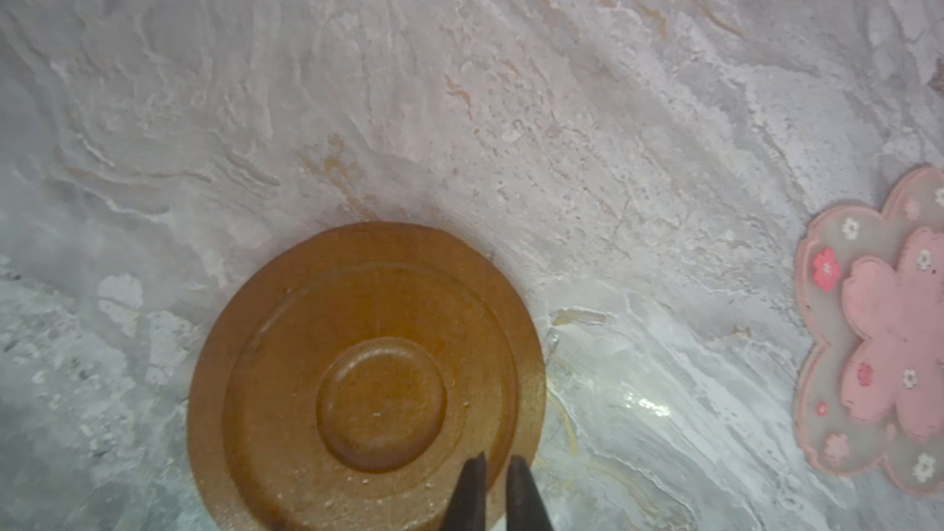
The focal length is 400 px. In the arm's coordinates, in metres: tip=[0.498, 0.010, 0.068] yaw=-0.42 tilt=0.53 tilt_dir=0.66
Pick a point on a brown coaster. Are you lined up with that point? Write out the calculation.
Brown coaster: pixel (364, 404)
Spot straight below the gripper: (458, 407)
Error right in the image ≈ -0.031 m
Error up in the image ≈ 0.003 m
Image right, in the arm's axes = (cos(yaw), sin(yaw)) = (cos(-0.42), sin(-0.42)) = (0.913, -0.408)
Image up, in the arm's axes = (-sin(yaw), cos(yaw)) = (0.408, 0.913)
Move = error right * image right + error up * image up = -0.031 * (0.913, -0.408) + 0.003 * (0.408, 0.913) = (-0.027, 0.015) m
Goal = tip + move = (0.498, 0.010) + (-0.027, 0.015) = (0.471, 0.025) m
Distance to move = sqrt((-0.027)^2 + 0.015^2) = 0.031 m
Lined up (within 0.02 m)? 0.031 >= 0.02, so no
